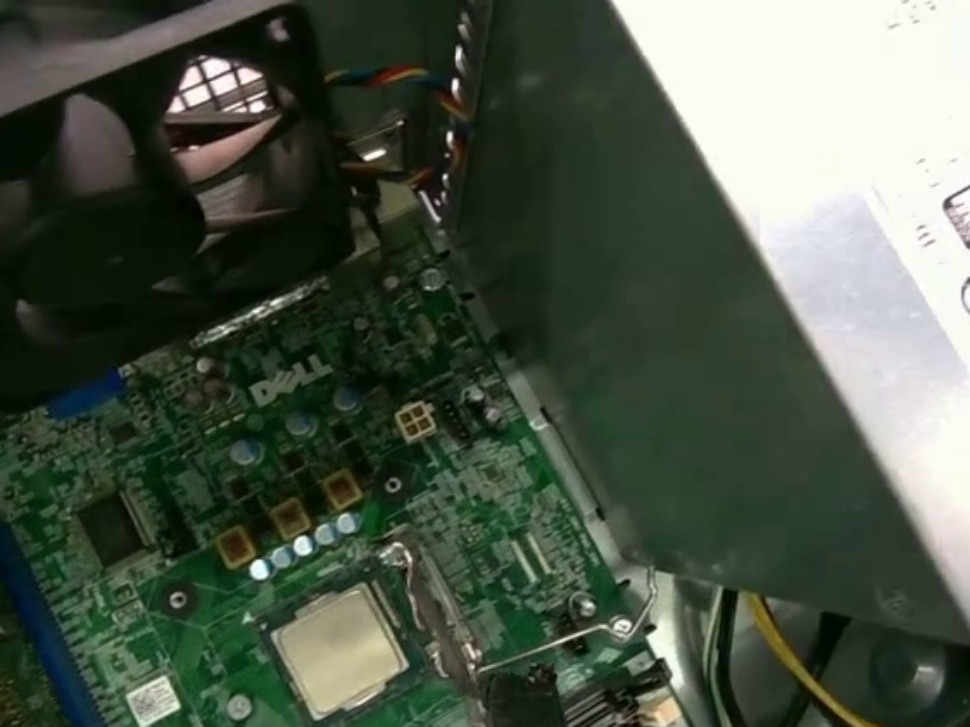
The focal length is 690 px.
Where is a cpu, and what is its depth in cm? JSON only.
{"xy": [340, 650], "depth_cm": 21.1}
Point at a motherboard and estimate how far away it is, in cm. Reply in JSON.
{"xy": [192, 501], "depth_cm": 21.7}
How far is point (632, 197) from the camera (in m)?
0.118
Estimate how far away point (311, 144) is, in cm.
13.9
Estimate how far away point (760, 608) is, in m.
0.205
